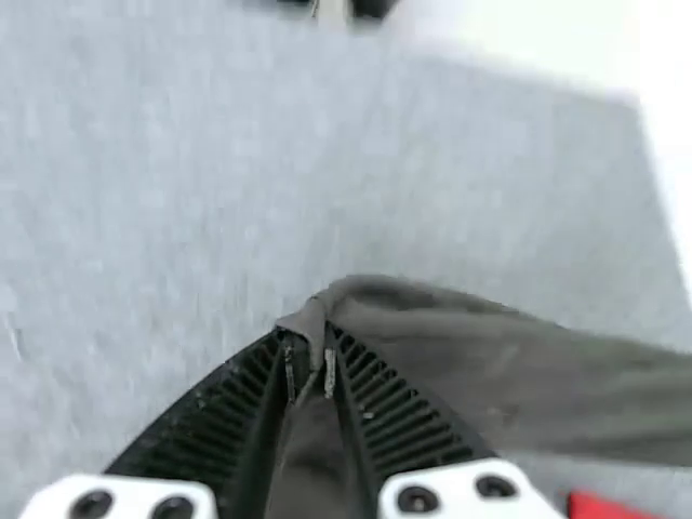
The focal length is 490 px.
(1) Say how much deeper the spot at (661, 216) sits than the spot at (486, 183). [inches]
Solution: Something like 3.2 inches.
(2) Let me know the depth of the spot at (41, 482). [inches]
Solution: Looks like 11.6 inches.
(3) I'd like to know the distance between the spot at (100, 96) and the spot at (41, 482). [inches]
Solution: It comes to 10.9 inches.
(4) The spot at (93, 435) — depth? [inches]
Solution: Depth: 12.3 inches.
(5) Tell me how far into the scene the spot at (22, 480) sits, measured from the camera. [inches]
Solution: Maybe 11.5 inches.
